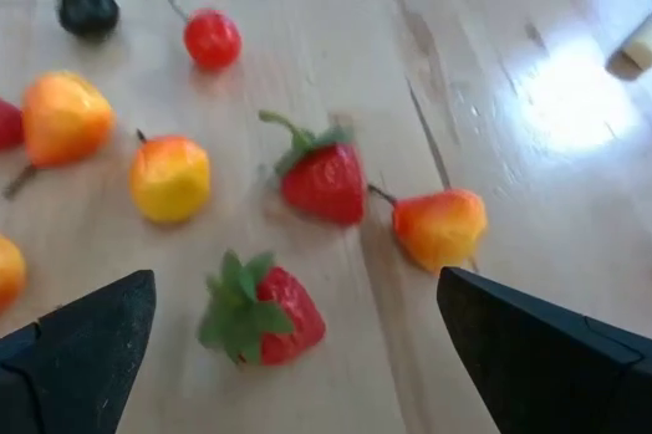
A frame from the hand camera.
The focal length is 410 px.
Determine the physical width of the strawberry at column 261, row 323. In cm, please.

about 3.5 cm

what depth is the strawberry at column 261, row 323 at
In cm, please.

about 11.5 cm

